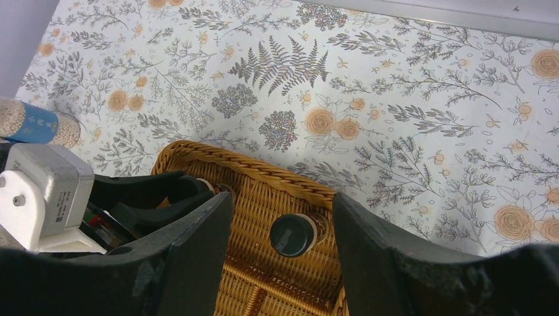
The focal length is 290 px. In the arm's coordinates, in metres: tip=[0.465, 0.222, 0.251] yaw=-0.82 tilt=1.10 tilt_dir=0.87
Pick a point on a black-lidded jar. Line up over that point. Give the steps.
Black-lidded jar: pixel (299, 230)
Spot straight below the gripper: (326, 211)
Gap right in the image ≈ -0.014 m
Gap up in the image ≈ -0.021 m
Image right, in the arm's axes = (cos(yaw), sin(yaw)) = (cos(-0.82), sin(-0.82)) = (0.682, -0.731)
Image up, in the arm's axes = (-sin(yaw), cos(yaw)) = (0.731, 0.682)
Move = gap right · image right + gap up · image up = -0.014 · (0.682, -0.731) + (-0.021) · (0.731, 0.682) = (-0.025, -0.004) m
Goal = tip + move = (0.465, 0.222) + (-0.025, -0.004) = (0.440, 0.218) m
Length of the move = √((-0.025)² + (-0.004)²) = 0.025 m
Already lined up (within 0.02 m)? 0.025 ≥ 0.02, so no
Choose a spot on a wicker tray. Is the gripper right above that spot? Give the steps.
Wicker tray: pixel (274, 286)
Spot straight below the gripper: (326, 211)
Gap right in the image ≈ -0.057 m
Gap up in the image ≈ -0.086 m
Image right, in the arm's axes = (cos(yaw), sin(yaw)) = (cos(-0.82), sin(-0.82)) = (0.682, -0.731)
Image up, in the arm's axes = (-sin(yaw), cos(yaw)) = (0.731, 0.682)
Move = gap right · image right + gap up · image up = -0.057 · (0.682, -0.731) + (-0.086) · (0.731, 0.682) = (-0.102, -0.017) m
Goal = tip + move = (0.465, 0.222) + (-0.102, -0.017) = (0.363, 0.205) m
Length of the move = √((-0.102)² + (-0.017)²) = 0.103 m
Lined up (within 0.02 m)? 0.103 ≥ 0.02, so no
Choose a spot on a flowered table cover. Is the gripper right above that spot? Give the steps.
Flowered table cover: pixel (401, 108)
Spot straight below the gripper: (326, 211)
Gap right in the image ≈ 0.105 m
Gap up in the image ≈ 0.135 m
Image right, in the arm's axes = (cos(yaw), sin(yaw)) = (cos(-0.82), sin(-0.82)) = (0.682, -0.731)
Image up, in the arm's axes = (-sin(yaw), cos(yaw)) = (0.731, 0.682)
Move = gap right · image right + gap up · image up = 0.105 · (0.682, -0.731) + 0.135 · (0.731, 0.682) = (0.170, 0.015) m
Goal = tip + move = (0.465, 0.222) + (0.170, 0.015) = (0.635, 0.237) m
Length of the move = √(0.170² + 0.015²) = 0.171 m
Lined up (within 0.02 m)? 0.171 ≥ 0.02, so no
